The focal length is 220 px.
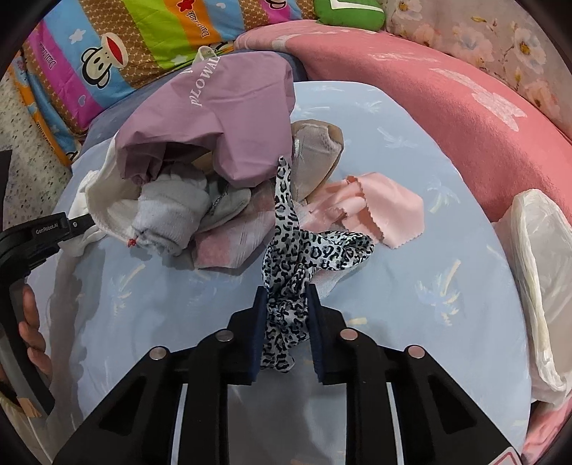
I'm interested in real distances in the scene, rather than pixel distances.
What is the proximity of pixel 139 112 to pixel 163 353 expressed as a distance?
11.0 cm

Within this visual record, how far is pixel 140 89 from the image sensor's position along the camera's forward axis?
55.2 centimetres

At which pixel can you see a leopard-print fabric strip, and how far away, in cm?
(297, 250), 12.1 cm

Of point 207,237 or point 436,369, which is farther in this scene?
point 207,237

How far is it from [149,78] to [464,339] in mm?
1046

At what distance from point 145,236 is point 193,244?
0.137ft

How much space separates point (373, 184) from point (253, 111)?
0.285 ft

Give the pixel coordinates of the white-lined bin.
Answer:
(543, 272)

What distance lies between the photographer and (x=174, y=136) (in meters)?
0.083

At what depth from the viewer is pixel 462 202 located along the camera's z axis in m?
0.159

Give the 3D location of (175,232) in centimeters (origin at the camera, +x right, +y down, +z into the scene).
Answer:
(-6.9, -0.5, 12.4)

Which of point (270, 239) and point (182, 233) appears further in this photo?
point (270, 239)

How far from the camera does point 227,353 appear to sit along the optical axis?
0.230 ft

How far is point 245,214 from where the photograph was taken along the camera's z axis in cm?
14.7

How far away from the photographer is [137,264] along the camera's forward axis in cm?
15.7

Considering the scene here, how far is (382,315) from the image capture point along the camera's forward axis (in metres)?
0.121

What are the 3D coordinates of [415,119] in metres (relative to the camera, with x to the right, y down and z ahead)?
(0.230, -0.217, 0.304)

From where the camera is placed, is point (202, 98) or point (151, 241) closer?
point (202, 98)

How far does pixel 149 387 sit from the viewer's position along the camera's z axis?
0.047 metres
